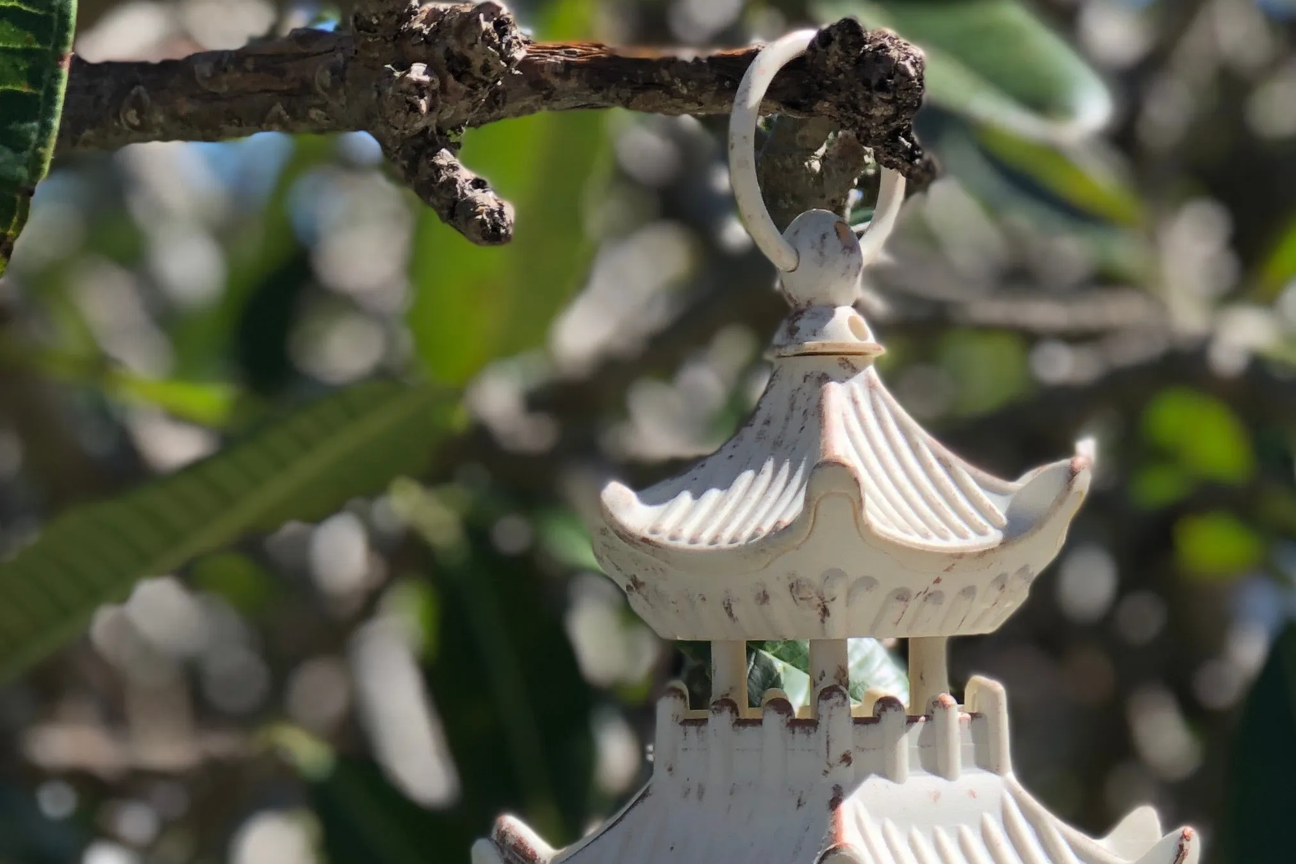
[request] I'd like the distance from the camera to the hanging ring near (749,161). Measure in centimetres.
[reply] 42
